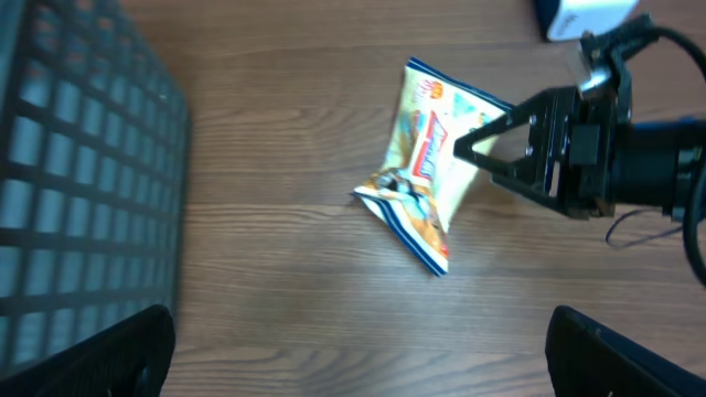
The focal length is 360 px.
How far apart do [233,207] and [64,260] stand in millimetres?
209

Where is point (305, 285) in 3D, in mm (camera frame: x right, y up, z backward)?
(-56, -97, -407)

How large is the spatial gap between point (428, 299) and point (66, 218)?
13.03 inches

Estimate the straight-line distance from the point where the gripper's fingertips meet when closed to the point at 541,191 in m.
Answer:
0.182

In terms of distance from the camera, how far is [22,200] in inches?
7.82

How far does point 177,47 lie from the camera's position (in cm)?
48.0

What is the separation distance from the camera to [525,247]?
403 millimetres

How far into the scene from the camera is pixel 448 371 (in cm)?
38.1

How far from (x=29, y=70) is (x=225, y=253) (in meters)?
0.258

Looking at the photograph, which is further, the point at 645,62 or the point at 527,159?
the point at 645,62

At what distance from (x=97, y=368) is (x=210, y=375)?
1.252 feet

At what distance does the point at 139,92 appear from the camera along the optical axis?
317mm

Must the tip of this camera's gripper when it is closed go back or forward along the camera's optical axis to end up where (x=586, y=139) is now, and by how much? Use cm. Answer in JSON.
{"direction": "forward", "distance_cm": 13.0}

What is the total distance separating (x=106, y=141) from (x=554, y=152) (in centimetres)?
31.8

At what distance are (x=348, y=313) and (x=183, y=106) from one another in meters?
0.303

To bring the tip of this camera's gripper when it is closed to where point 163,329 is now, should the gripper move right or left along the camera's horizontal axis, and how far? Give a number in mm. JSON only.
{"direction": "left", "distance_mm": 44}

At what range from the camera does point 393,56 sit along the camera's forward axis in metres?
0.461

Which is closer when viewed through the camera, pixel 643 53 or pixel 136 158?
pixel 136 158

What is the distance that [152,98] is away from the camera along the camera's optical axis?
0.340 m

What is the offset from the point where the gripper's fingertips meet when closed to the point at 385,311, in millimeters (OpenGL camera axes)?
(35, -90, -301)

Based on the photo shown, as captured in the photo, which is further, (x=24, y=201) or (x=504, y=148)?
(x=504, y=148)

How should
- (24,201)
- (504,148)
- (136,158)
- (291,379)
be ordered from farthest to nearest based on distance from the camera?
(504,148) → (291,379) → (136,158) → (24,201)

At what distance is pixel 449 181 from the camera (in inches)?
16.26

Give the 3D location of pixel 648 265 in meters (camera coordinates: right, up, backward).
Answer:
(0.325, -0.073, -0.392)

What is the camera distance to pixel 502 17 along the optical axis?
0.465m

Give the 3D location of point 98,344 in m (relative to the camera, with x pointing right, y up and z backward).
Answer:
(-0.049, -0.028, -0.069)

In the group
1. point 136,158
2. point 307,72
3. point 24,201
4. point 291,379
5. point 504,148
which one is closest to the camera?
point 24,201
